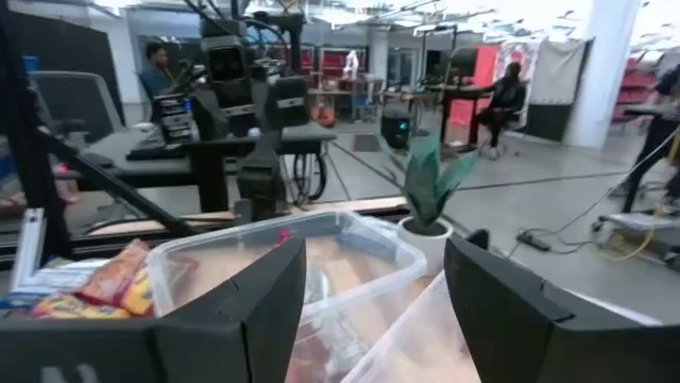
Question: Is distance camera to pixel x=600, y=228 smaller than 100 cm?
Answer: no

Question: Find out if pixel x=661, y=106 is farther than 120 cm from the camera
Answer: yes

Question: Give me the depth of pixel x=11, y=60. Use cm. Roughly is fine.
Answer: about 51 cm

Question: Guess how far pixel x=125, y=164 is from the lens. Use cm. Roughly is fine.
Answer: about 101 cm

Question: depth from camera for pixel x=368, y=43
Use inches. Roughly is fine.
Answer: about 209 in

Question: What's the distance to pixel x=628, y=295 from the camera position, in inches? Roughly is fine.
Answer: about 82 in

